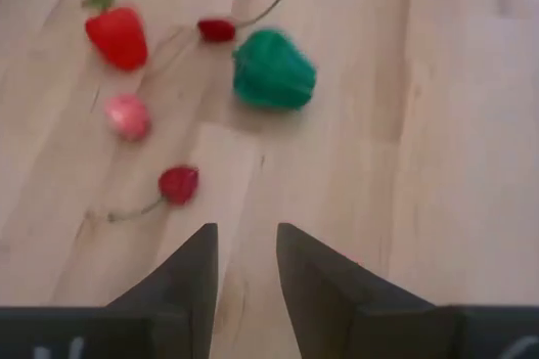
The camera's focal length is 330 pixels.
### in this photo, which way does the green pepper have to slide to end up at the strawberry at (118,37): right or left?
Left

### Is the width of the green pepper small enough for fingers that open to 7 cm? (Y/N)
Y

